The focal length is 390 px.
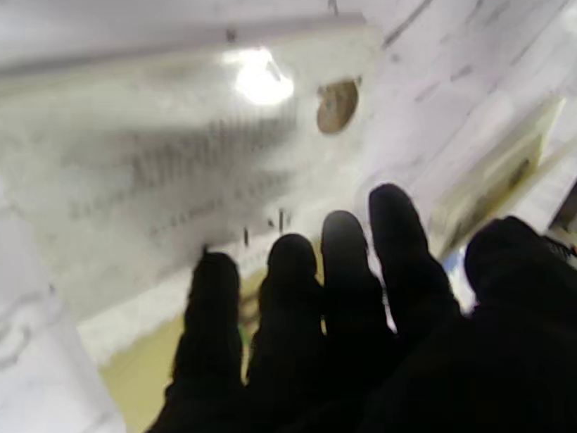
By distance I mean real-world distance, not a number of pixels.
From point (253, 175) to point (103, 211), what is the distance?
0.057 meters

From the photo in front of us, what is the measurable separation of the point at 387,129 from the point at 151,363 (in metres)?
0.165

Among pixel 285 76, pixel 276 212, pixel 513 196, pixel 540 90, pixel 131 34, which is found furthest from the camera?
pixel 513 196

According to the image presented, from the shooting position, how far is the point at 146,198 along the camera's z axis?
14.1 centimetres

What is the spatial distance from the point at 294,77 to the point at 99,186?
0.079 m

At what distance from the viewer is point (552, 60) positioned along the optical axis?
29.1cm

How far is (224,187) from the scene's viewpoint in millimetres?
159

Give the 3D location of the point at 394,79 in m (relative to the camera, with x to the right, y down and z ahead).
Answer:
(0.054, -0.070, 0.187)

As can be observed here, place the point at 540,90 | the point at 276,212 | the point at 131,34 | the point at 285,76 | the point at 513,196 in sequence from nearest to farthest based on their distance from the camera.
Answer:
the point at 131,34 → the point at 285,76 → the point at 276,212 → the point at 540,90 → the point at 513,196

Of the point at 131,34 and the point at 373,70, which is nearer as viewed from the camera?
the point at 131,34

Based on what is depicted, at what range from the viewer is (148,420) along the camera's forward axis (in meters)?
0.209

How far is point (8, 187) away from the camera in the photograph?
115 mm

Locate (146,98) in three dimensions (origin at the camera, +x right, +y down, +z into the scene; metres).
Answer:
(-0.043, -0.036, 0.123)

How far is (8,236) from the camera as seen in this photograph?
123 millimetres

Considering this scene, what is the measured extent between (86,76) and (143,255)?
68 mm

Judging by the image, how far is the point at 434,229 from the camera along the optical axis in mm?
313

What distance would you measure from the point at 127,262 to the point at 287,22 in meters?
0.106

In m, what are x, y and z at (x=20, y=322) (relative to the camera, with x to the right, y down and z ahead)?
(-0.089, 0.035, 0.139)

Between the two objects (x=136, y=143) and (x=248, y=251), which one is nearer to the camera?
(x=136, y=143)

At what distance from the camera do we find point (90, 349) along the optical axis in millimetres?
162

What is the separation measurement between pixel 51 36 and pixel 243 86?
0.187ft

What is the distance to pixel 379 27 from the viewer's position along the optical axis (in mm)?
164

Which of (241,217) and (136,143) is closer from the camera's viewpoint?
(136,143)
